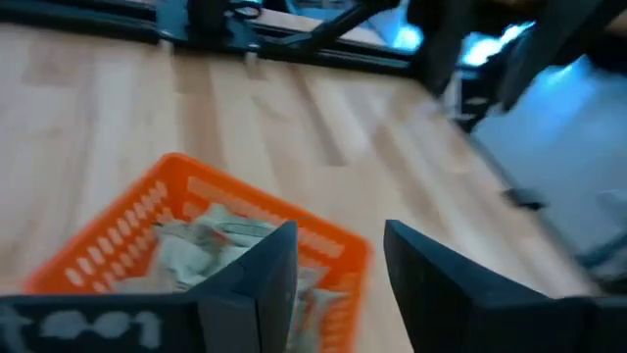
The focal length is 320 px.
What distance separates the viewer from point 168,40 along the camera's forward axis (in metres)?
0.40

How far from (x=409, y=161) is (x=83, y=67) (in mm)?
382

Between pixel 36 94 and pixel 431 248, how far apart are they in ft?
1.20

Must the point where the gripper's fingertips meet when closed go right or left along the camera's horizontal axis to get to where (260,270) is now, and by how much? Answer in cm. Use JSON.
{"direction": "left", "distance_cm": 2.2}

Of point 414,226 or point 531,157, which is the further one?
point 531,157

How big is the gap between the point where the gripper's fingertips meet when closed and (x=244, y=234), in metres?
0.11

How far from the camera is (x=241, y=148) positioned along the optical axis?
1.057 feet

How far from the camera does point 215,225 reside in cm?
20.3

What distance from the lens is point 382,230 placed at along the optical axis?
30.4 cm

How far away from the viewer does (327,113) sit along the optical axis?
0.42m

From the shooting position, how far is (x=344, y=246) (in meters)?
0.22

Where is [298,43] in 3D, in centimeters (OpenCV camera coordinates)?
(-2.7, -21.1, 49.0)

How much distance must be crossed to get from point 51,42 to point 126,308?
44.0 cm

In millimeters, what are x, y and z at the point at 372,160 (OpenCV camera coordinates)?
(68, -23, 376)

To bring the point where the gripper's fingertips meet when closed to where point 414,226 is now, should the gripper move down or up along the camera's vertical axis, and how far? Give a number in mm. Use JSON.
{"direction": "down", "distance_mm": 28}

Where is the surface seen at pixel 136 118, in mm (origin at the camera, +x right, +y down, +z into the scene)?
(-174, -60, 306)

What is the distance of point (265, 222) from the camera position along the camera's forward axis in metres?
0.21

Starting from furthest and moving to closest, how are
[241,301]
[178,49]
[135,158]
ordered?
[178,49] > [135,158] > [241,301]

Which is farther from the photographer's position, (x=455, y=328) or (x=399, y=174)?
(x=399, y=174)

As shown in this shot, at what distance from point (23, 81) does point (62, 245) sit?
19.1 centimetres

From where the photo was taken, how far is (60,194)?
0.756 feet

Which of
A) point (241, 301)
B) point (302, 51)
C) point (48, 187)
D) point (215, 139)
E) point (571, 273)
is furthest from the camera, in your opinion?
point (302, 51)

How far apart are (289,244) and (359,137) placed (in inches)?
12.95

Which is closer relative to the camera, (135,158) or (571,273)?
(135,158)

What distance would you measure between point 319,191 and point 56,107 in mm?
253

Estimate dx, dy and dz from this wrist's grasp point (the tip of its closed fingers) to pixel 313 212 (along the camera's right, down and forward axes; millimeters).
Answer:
(-13, 11, 184)

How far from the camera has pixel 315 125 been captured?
0.39 meters
